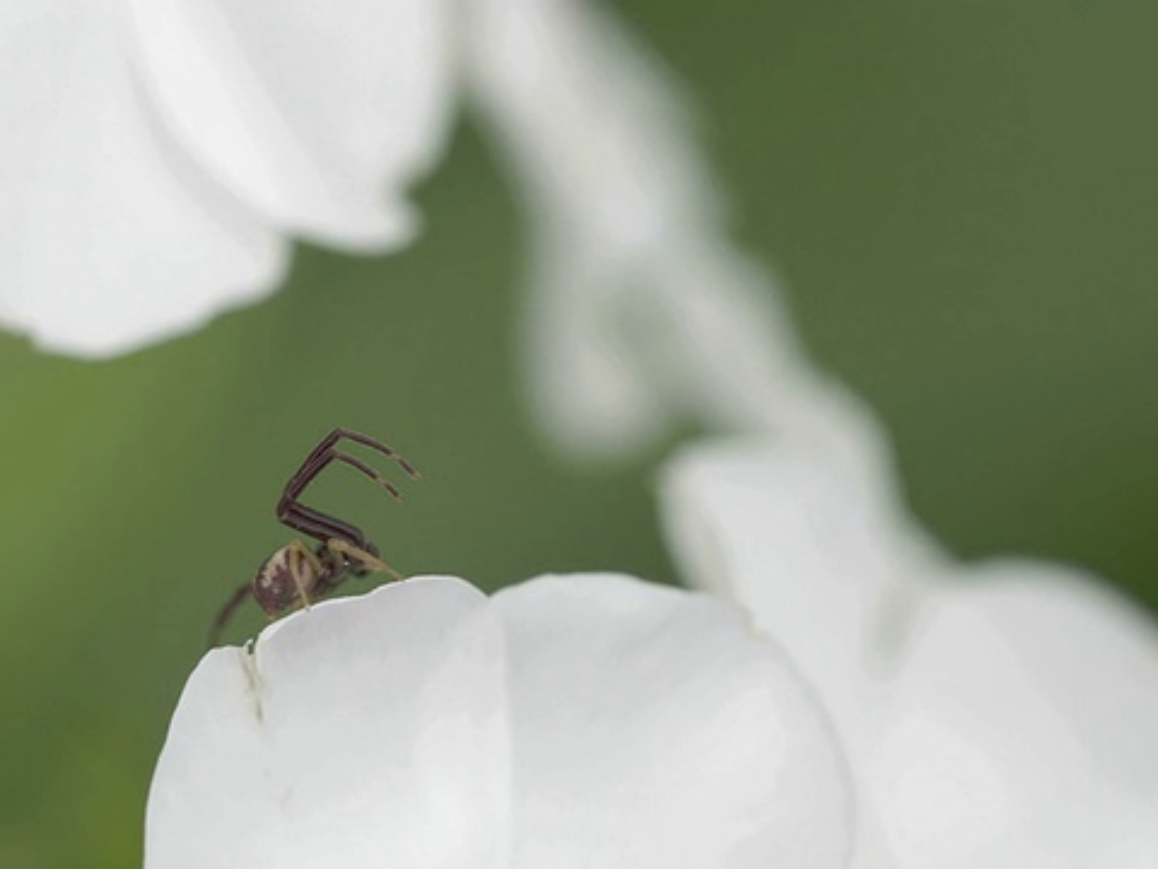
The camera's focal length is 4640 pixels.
Estimate how far from the lens pixel [365, 165] is.
A) 23.5 centimetres
B) 14.3 centimetres
B
Depth ordering question: the white petal at [802, 556] in front of the spider at [329, 532] relative to the camera?
A) Yes
B) No
B
Measure the spider at [329, 532] to the white petal at [802, 556], straight line.
A) 1.8 centimetres
B) 3.3 centimetres
C) 10.8 centimetres
D) 5.9 centimetres
B
How far away does pixel [310, 597] sit from the point where this was shot?
A) 13.2 centimetres
B) 27.1 centimetres
A
Which is farther from the spot the photo was taken from, pixel [995, 648] or pixel [247, 47]?
A) pixel [995, 648]
B) pixel [247, 47]
A
How far is pixel [247, 47] away from pixel [310, 597]?
A) 4.0 centimetres
B) 1.9 centimetres
B
